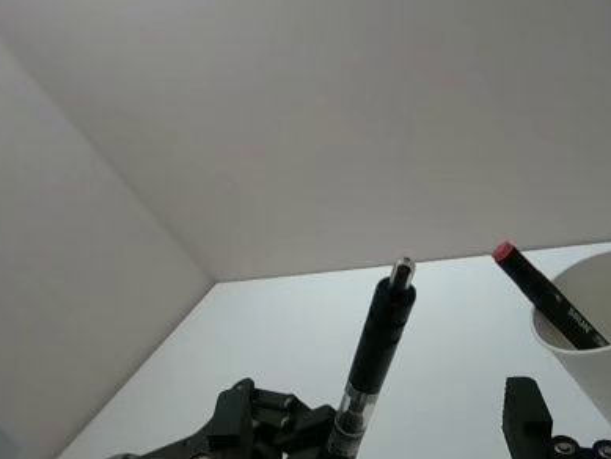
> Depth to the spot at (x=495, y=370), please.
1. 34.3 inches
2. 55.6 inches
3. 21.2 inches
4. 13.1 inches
3
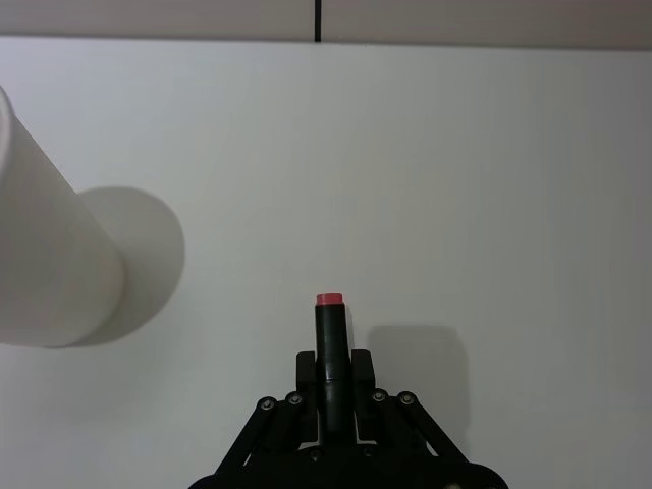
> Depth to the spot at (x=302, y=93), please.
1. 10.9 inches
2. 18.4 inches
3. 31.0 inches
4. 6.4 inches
1
